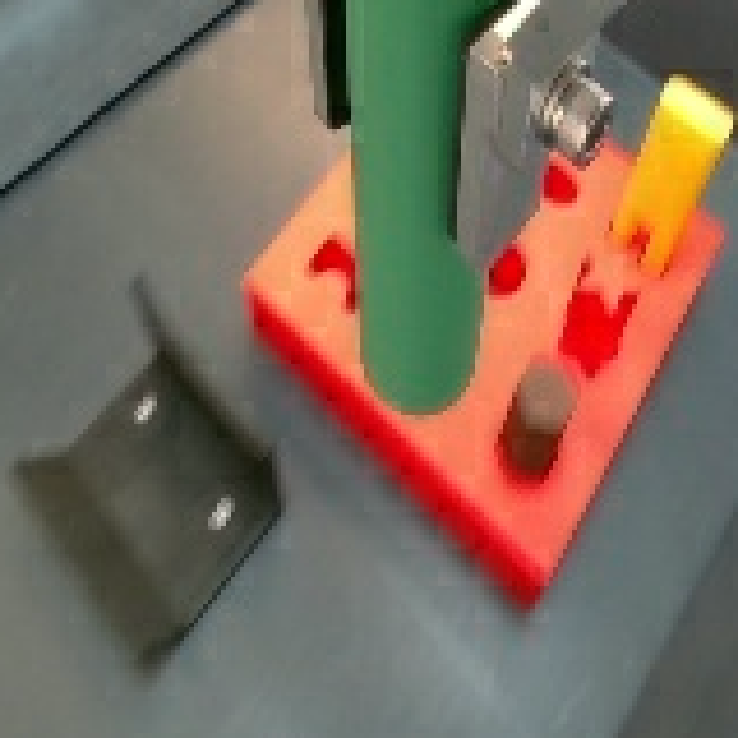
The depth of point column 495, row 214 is 0.13 m.
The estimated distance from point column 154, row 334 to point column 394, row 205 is 0.34 m.
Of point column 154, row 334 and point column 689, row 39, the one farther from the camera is point column 689, row 39.
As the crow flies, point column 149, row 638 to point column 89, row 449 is 0.11 m.
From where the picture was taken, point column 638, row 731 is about 0.40 m away.
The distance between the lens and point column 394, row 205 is 0.14 m.
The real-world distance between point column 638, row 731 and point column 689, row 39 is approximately 0.39 m.
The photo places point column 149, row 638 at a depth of 0.41 m.
